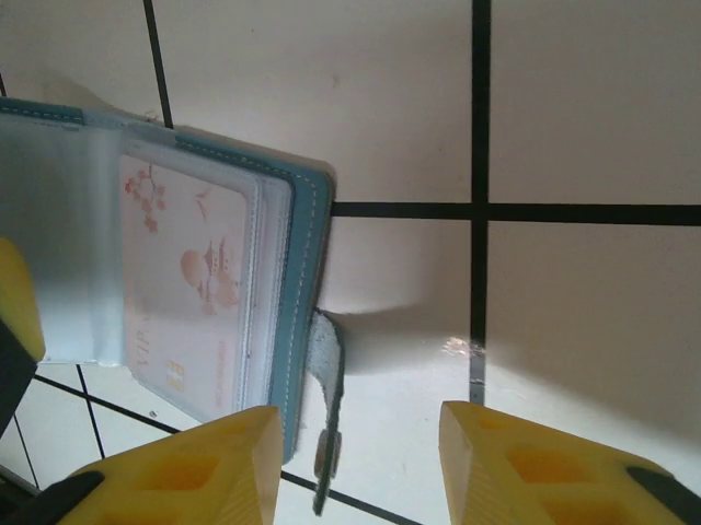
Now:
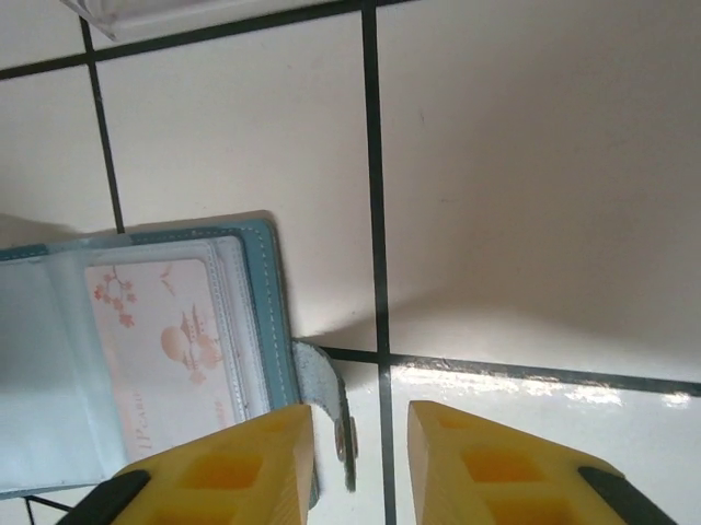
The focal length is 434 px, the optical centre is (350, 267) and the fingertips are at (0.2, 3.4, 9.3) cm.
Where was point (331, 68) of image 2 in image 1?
out of view
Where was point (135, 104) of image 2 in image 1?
out of view
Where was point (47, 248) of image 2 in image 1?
[83, 116]
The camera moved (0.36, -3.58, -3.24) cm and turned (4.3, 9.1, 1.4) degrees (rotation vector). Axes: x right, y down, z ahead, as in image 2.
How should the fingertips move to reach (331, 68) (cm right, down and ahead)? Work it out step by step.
Match in image 1: out of view, so can't triangulate
Depth by eye ~ 11.8 cm
Right of the camera = (x - centre x) * depth / focal length = (331 - 350) * 11.8 / 434 = -0.5 cm
Down from the camera = (y - centre y) * depth / focal length = (68 - 267) * 11.8 / 434 = -5.4 cm
Offset = (right, down, depth) - fingertips = (-0.5, -5.4, 11.8) - (0.2, 3.4, 9.3) = (-0.7, -8.8, 2.5) cm
Between the fingers? no
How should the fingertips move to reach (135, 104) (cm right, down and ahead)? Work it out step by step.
Match in image 1: out of view, so can't triangulate
Depth by eye ~ 14.4 cm
Right of the camera = (x - centre x) * depth / focal length = (135 - 350) * 14.4 / 434 = -7.1 cm
Down from the camera = (y - centre y) * depth / focal length = (104 - 267) * 14.4 / 434 = -5.4 cm
Offset = (right, down, depth) - fingertips = (-7.1, -5.4, 14.4) - (0.2, 3.4, 9.3) = (-7.3, -8.8, 5.1) cm
Between the fingers? no
